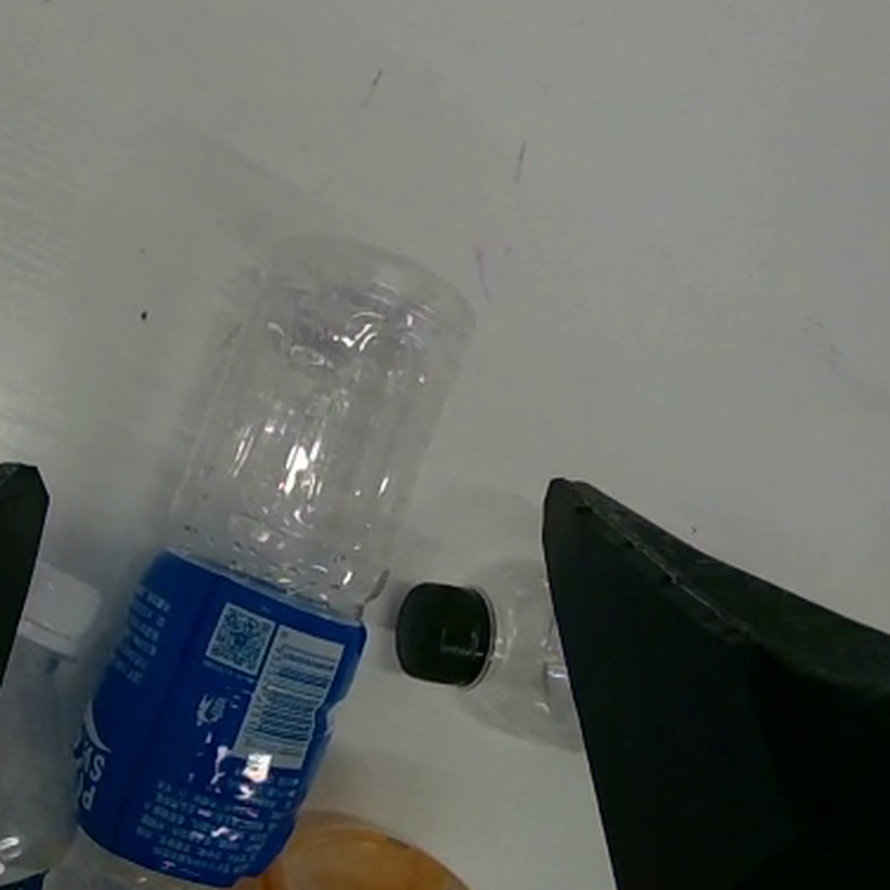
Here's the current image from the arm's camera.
1. Looking at the gripper camera image, is the blue label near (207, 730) wider than 2.4 cm? Write 1 for yes and 0 for no.
1
2. Toward which side of the frame must the white cap near (65, 604) be moved to get to the blue label? Say left or right.
Right
